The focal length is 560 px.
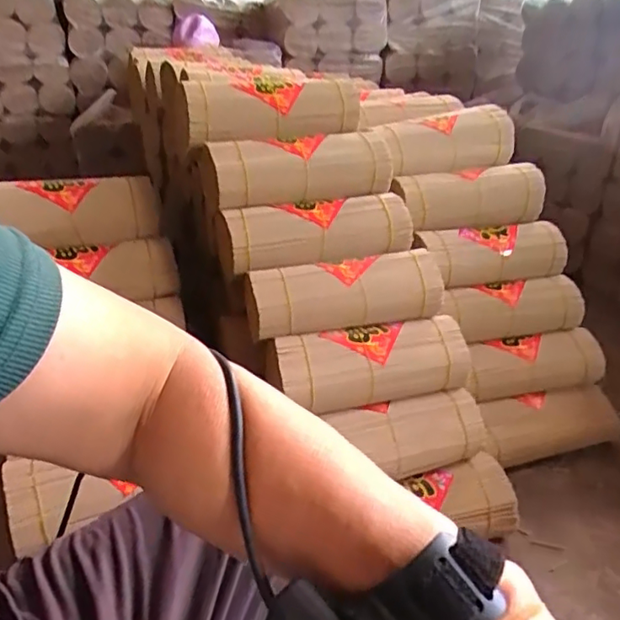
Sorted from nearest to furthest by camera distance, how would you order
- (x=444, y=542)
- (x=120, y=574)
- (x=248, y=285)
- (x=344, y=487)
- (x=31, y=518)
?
(x=444, y=542), (x=344, y=487), (x=120, y=574), (x=31, y=518), (x=248, y=285)

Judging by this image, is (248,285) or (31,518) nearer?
(31,518)

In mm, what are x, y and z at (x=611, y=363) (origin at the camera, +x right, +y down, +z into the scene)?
(784, 139, 1467)

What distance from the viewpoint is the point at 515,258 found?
44.64 inches

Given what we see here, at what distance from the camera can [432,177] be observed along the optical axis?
1130 millimetres

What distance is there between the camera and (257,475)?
0.839 feet

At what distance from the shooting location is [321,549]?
243mm

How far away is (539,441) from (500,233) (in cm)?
40.8

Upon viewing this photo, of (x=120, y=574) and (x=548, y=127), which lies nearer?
(x=120, y=574)

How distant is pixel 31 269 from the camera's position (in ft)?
0.764

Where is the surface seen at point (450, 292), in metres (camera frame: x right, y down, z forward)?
(0.274, -0.034, 1.102)

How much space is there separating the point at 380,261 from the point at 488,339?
32.1cm

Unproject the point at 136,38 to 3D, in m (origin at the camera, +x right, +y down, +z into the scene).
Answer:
(-0.652, -1.024, 2.129)

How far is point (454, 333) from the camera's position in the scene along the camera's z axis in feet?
3.049

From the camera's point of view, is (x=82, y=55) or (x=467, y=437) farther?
(x=82, y=55)

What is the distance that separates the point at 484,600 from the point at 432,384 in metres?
0.725

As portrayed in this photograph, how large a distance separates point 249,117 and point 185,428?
85.0cm

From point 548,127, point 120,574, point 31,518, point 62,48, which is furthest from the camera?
point 62,48

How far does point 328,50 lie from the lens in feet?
6.708

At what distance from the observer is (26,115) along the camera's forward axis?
2.223 metres

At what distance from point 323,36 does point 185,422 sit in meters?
2.063

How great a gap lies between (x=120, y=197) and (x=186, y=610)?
0.831 metres

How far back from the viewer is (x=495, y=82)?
8.167ft
